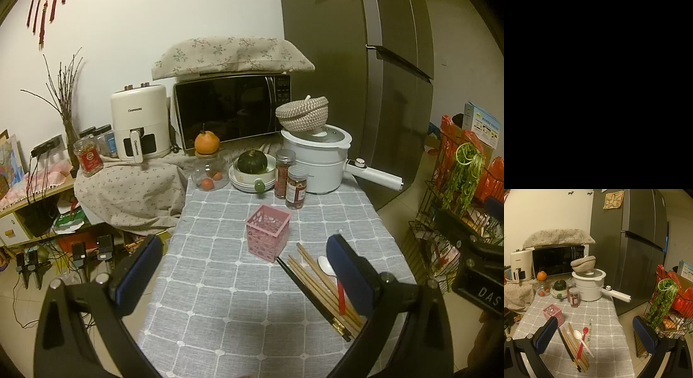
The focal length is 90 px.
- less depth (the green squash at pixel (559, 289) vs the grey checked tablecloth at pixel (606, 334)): The grey checked tablecloth
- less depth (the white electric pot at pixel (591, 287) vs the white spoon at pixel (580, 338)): The white spoon
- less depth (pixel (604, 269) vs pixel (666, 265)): Pixel (604, 269)
